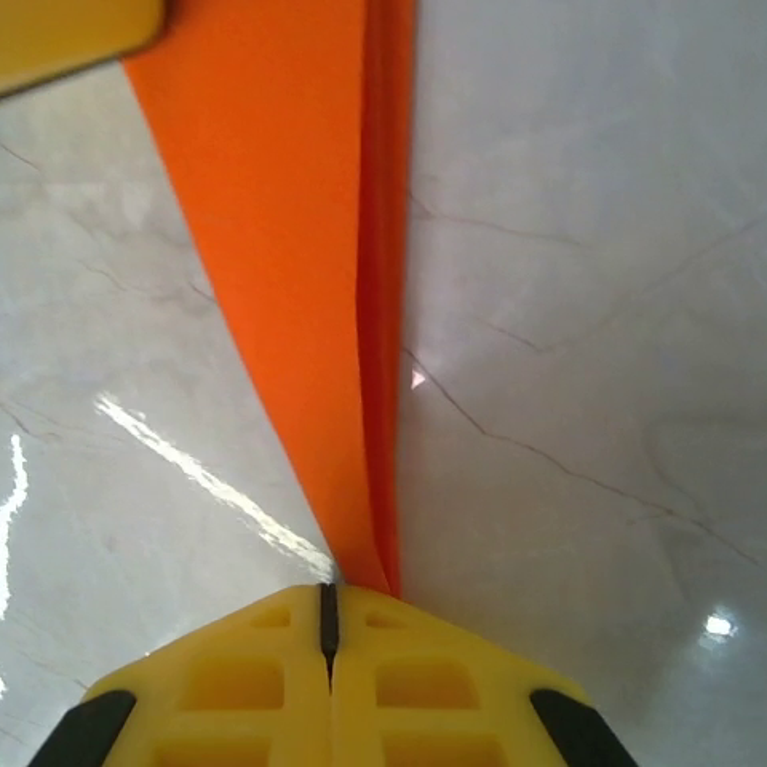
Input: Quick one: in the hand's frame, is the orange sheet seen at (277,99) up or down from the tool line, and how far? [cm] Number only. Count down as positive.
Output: -7.0
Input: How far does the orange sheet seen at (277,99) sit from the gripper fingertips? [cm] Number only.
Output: 7.1
